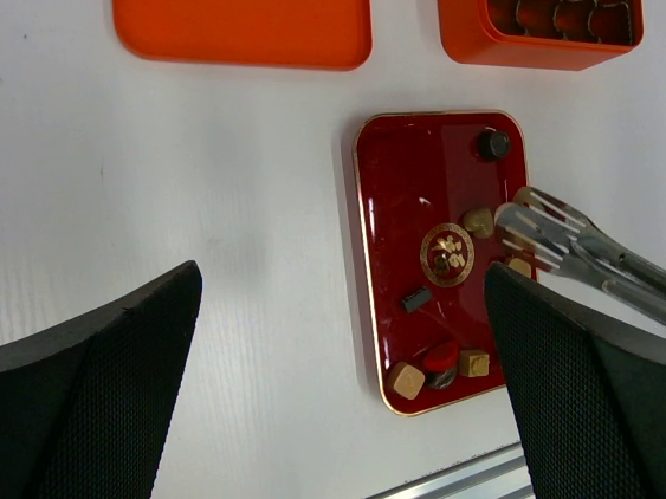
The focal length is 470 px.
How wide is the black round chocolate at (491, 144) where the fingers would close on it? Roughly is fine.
0.03 metres
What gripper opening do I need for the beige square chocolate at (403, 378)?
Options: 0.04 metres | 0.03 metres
0.03 metres
